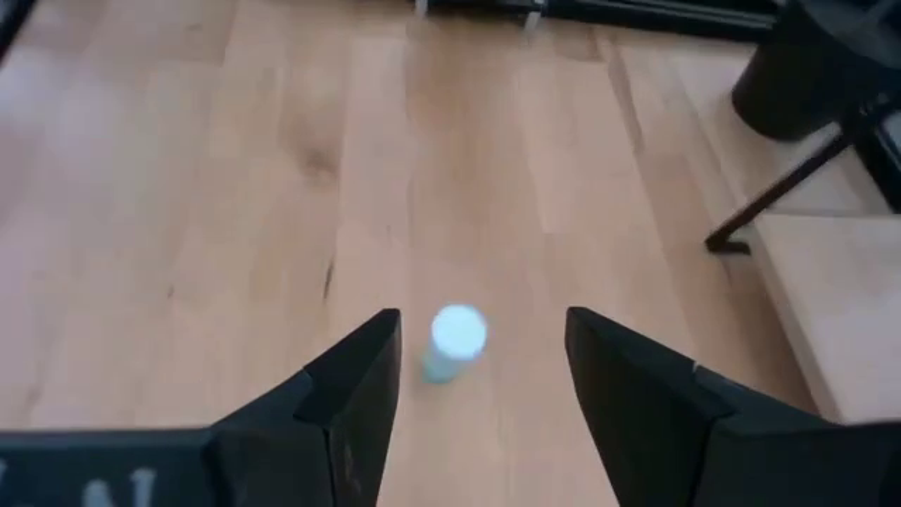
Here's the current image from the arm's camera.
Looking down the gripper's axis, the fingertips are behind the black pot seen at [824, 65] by 28.9 cm.
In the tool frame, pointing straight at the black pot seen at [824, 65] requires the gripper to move up.
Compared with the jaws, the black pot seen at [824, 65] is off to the right.
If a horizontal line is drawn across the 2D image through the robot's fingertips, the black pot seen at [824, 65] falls above it.
